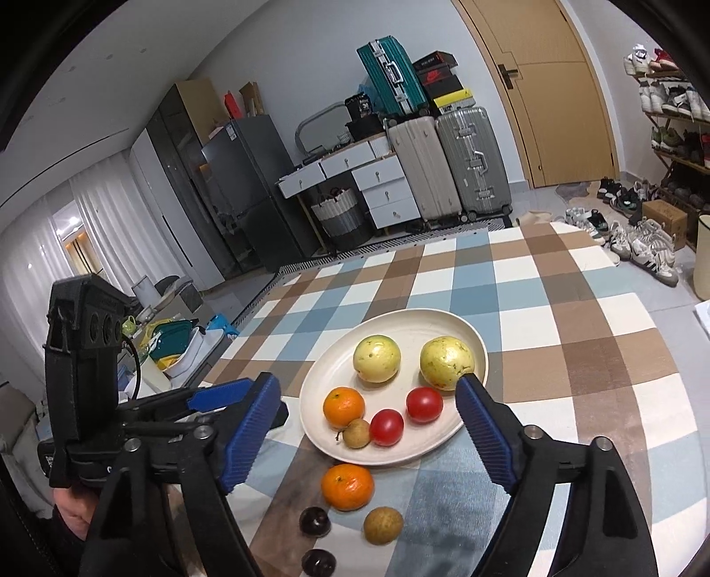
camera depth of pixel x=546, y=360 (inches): 8.6
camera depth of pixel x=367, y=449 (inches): 8.7
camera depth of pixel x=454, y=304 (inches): 13.9
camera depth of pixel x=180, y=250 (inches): 124.0
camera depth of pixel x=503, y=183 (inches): 59.9
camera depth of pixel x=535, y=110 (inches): 58.1
